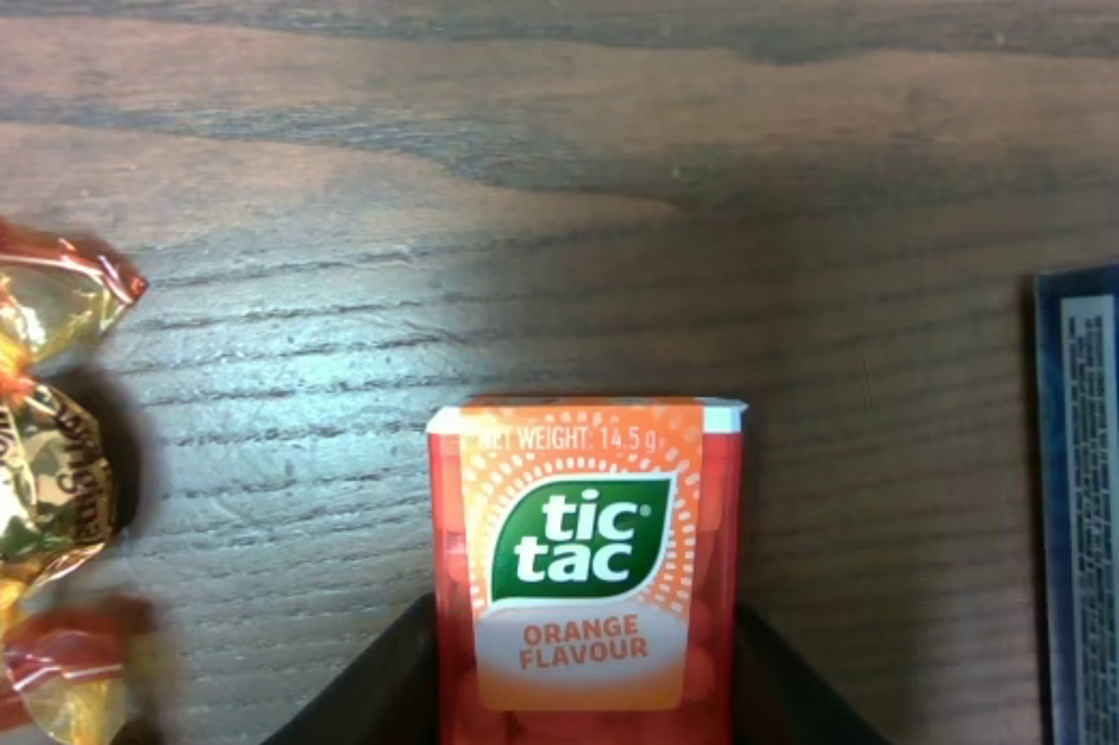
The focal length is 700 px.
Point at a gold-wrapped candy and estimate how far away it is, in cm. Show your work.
Location: (16, 290)
Edge pixels: (1, 729), (24, 227)
Apparent size = √((24 − 1)² + (729 − 227)²) = 503 px
Physical size ≈ 6.6 cm
Distance from the camera = focal length × physical size ÷ apparent size = 700 × 6.6 ÷ 503 = 9.2 cm
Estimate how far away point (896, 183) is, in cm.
10.0
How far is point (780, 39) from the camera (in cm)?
9.8
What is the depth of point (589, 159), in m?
0.10
